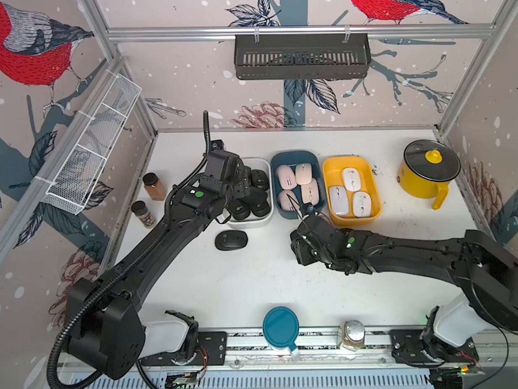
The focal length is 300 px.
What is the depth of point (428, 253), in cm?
50.7
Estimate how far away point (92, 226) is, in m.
0.911
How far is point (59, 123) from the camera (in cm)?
77.9
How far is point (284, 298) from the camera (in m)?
0.831
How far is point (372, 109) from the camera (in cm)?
121.5
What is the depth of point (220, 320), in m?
0.796
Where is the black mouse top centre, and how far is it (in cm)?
(259, 207), 97.2 cm
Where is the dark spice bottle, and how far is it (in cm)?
(137, 207), 89.3 cm
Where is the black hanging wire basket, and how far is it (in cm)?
(287, 56), 106.9 cm
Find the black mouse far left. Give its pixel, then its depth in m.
(225, 240), 0.904 m
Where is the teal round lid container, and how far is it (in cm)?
(281, 324), 71.5 cm
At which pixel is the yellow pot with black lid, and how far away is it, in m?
(426, 169), 0.960 m
